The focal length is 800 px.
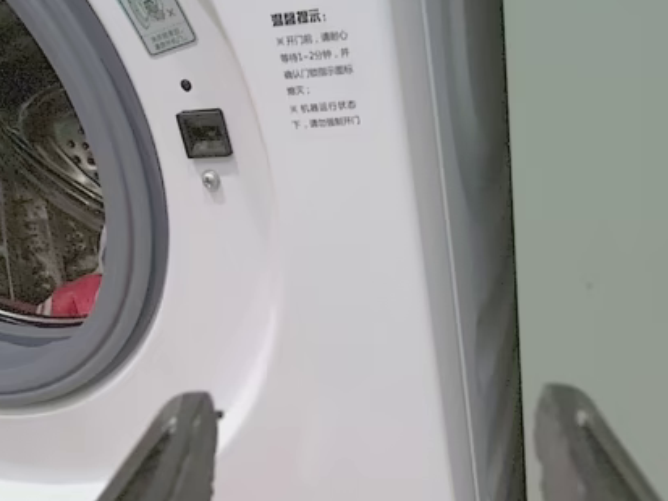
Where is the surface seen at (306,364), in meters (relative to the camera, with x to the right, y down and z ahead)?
(-0.014, 0.060, 0.403)

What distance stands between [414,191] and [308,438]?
6.54 inches

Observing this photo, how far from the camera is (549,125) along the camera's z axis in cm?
31.2

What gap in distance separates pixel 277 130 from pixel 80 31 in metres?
0.10

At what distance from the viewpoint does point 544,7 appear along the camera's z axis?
290 millimetres

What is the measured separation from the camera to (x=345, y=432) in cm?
42.1

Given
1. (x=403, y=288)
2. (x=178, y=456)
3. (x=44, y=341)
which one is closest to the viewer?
(x=178, y=456)

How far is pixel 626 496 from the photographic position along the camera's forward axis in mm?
79

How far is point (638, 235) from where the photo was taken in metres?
0.33

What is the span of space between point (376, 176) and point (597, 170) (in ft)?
0.30

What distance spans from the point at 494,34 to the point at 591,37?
4.0 centimetres

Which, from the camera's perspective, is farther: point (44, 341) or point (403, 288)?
point (44, 341)

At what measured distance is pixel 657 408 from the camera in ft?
1.21

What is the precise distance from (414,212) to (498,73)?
0.222 ft

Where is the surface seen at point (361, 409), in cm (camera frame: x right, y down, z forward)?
(1.5, 8.5, 40.9)

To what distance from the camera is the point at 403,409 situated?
40.1 centimetres

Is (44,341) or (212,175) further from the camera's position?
(44,341)

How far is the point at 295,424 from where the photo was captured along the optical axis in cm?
42.7

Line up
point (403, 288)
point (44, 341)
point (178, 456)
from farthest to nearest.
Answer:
point (44, 341) → point (403, 288) → point (178, 456)

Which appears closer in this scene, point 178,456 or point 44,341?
point 178,456

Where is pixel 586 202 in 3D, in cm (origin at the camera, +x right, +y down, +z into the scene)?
(10.5, -1.9, 32.5)

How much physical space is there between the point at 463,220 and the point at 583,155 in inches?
2.51

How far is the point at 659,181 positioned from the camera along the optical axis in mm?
313
